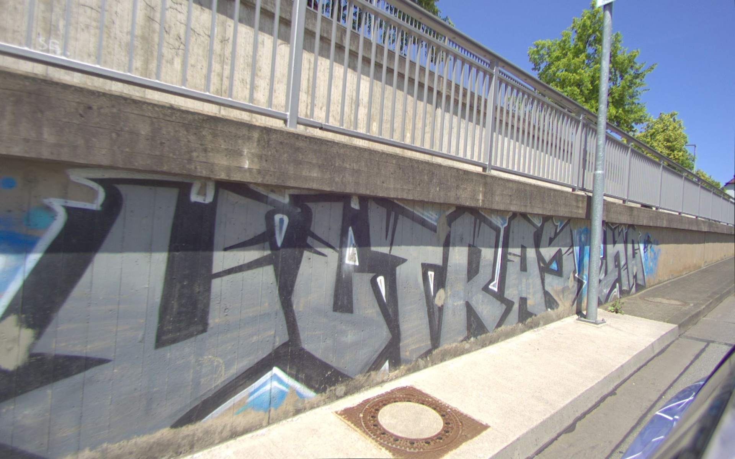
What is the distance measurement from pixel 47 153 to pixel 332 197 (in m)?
1.58

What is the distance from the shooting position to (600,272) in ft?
20.6

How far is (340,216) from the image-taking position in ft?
9.20

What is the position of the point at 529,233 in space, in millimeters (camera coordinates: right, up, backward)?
(2049, -95, -4664)

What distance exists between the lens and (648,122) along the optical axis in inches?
1198

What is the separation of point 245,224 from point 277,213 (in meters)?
0.22

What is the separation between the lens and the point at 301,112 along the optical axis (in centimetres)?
255

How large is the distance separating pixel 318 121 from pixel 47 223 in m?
1.66

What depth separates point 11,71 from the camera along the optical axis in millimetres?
1549

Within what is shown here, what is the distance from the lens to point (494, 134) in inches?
165

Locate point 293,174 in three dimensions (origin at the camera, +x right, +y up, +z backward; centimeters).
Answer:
(-44, 30, -241)

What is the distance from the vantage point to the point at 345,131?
2884mm

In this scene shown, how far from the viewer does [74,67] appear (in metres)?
1.80

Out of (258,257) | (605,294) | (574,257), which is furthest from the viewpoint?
(605,294)

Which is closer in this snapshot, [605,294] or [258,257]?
[258,257]

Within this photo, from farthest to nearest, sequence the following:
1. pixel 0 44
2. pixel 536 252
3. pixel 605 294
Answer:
pixel 605 294, pixel 536 252, pixel 0 44

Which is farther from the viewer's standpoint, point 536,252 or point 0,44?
point 536,252

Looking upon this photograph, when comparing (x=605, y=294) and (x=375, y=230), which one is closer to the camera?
(x=375, y=230)

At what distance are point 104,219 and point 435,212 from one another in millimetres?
2535

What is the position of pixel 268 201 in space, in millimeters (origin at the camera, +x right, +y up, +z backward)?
(-605, 148, -2436)

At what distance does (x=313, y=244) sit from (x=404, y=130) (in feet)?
4.31

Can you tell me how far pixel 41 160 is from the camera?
1643mm

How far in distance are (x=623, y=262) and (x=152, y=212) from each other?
299 inches
